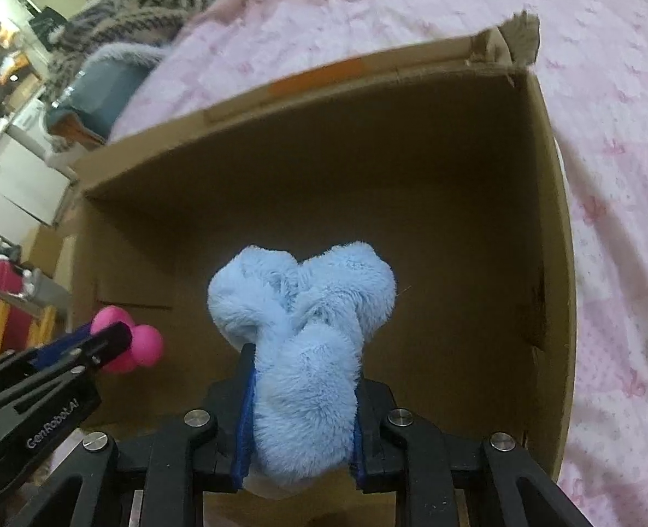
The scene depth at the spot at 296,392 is 0.084m.
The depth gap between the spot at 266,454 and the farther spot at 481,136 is 0.061m.
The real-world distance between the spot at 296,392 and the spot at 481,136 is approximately 0.135m.
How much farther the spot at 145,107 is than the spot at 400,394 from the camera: 0.258m.
